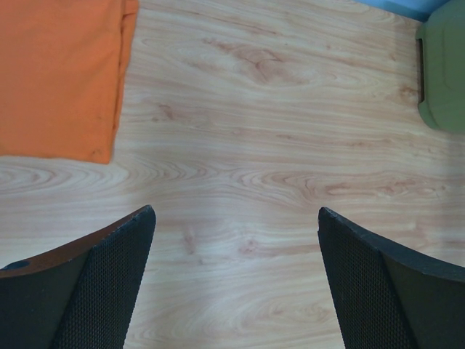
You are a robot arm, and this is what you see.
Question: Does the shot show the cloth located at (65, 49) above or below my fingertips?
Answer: The cloth located at (65, 49) appears above the fingertips in the shot.

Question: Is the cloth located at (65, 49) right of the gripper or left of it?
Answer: My answer: left.

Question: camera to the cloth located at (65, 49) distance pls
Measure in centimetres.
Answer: Around 31.5 cm.

